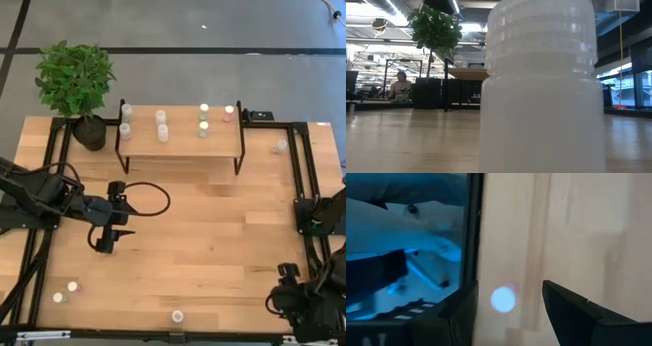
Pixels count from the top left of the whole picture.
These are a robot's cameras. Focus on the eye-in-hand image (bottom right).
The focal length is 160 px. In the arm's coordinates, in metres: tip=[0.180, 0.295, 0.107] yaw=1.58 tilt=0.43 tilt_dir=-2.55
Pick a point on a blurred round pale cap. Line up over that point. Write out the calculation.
Blurred round pale cap: pixel (502, 300)
Where the gripper would land: (527, 270)
Error right in the picture ~ -0.020 m
Error up in the picture ~ -0.027 m
Picture right, in the arm's axes = (cos(yaw), sin(yaw)) = (cos(1.58), sin(1.58)) = (-0.009, 1.000)
Picture up, in the arm's axes = (-sin(yaw), cos(yaw)) = (-1.000, -0.009)
Move = error right * picture right + error up * picture up = -0.020 * (-0.009, 1.000) + (-0.027) * (-1.000, -0.009) = (0.027, -0.020) m
New position = tip + move = (0.180, 0.295) + (0.027, -0.020) = (0.207, 0.275) m
Length of the move = sqrt(0.027**2 + (-0.020)**2) = 0.034 m
Lined up to begin with (within 0.02 m)? 0.034 >= 0.02, so no
